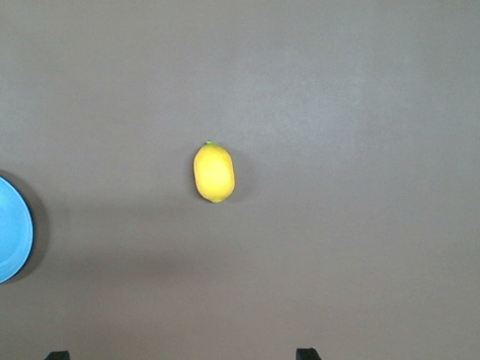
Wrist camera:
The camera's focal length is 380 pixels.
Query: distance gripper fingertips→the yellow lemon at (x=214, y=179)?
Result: 406 millimetres.
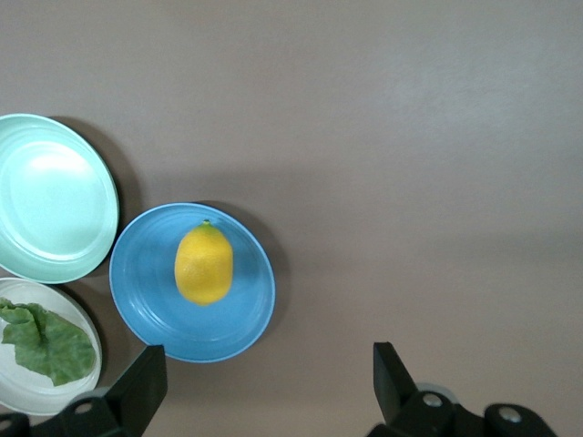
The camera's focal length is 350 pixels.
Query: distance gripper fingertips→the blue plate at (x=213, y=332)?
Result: 289 millimetres.
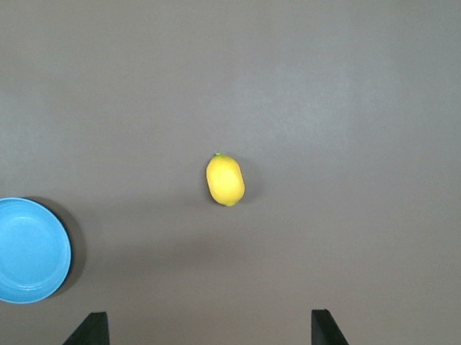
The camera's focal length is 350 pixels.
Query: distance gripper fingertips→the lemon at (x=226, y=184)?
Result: 402 millimetres.
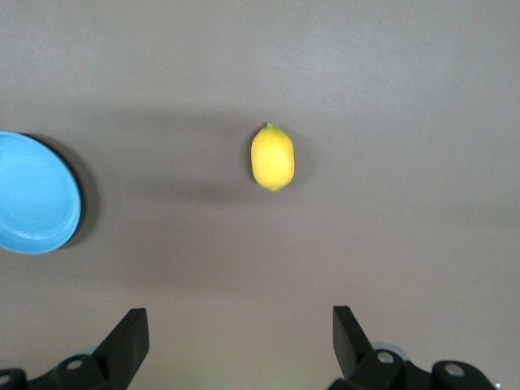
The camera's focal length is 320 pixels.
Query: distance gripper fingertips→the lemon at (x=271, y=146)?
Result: 278 millimetres.
